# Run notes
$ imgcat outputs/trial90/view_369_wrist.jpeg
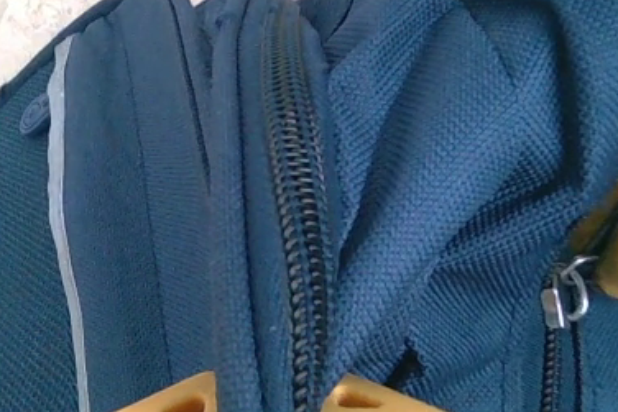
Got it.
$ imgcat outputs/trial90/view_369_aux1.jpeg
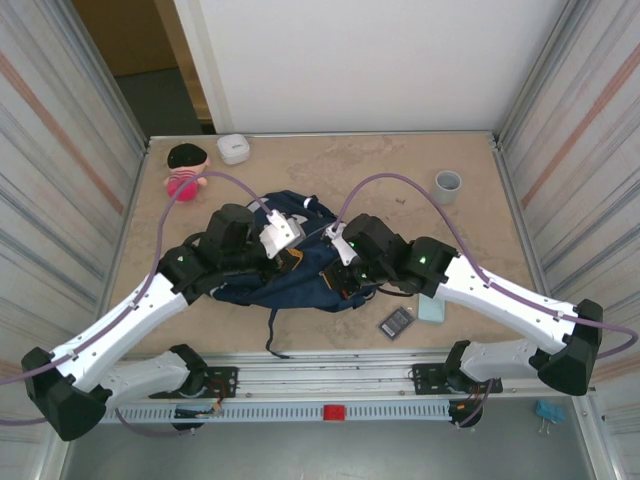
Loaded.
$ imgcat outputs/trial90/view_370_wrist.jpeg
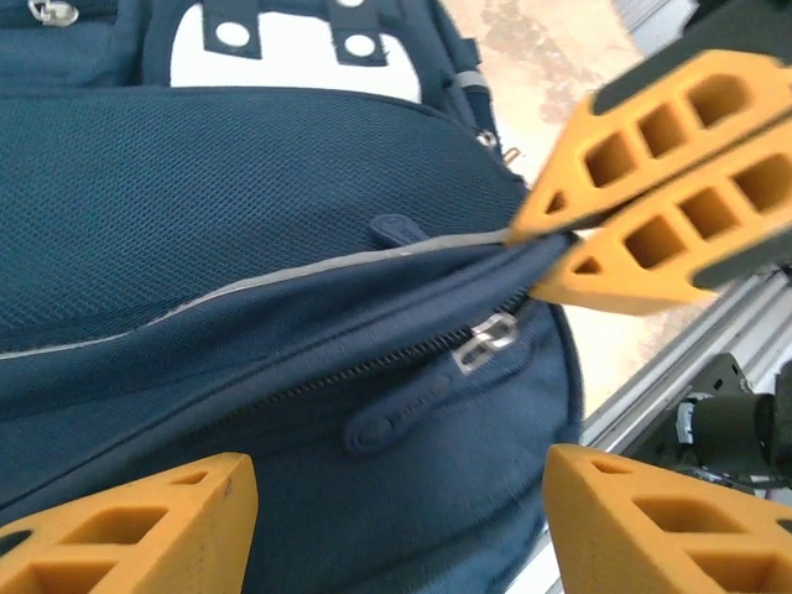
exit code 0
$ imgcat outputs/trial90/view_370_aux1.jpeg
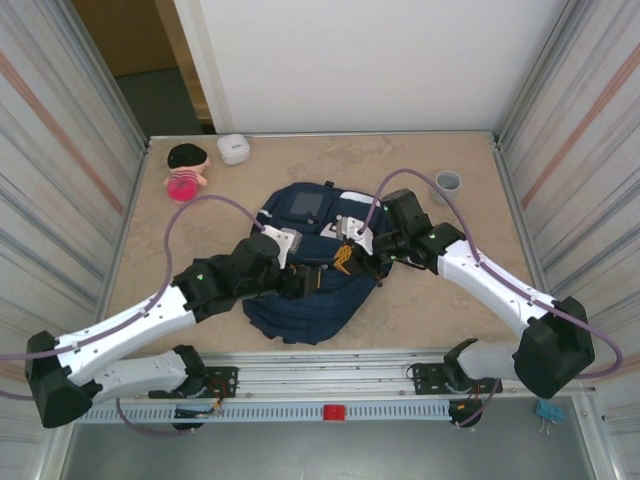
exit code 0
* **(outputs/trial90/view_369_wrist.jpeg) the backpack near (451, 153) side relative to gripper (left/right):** Right.
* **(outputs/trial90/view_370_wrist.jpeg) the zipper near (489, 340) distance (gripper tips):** 0.041m.
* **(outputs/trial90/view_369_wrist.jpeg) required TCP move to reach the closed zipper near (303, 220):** Right: 0.003m, up: 0.030m, forward: 0.003m.
